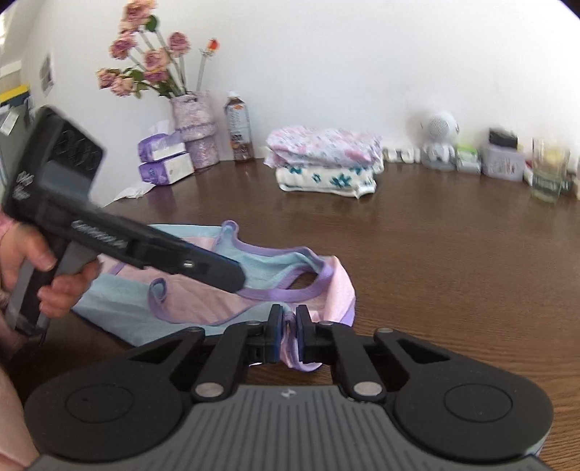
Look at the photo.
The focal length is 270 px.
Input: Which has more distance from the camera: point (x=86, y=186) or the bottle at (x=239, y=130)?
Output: My answer is the bottle at (x=239, y=130).
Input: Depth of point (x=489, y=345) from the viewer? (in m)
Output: 0.158 metres or so.
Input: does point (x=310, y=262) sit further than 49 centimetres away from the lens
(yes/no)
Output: no
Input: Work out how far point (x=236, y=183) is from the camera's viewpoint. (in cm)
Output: I'd say 57.7 centimetres.
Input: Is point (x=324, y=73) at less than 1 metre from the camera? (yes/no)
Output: yes
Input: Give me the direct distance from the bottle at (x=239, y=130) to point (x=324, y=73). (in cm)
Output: The distance is about 28.2 centimetres.
